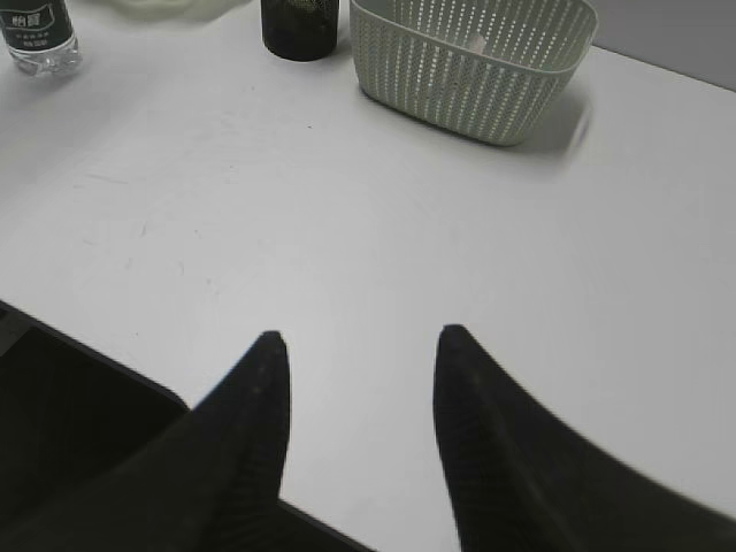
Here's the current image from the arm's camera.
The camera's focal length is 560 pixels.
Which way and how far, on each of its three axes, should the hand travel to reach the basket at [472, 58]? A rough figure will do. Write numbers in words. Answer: Right by nine centimetres, up by three centimetres and forward by thirty-seven centimetres.
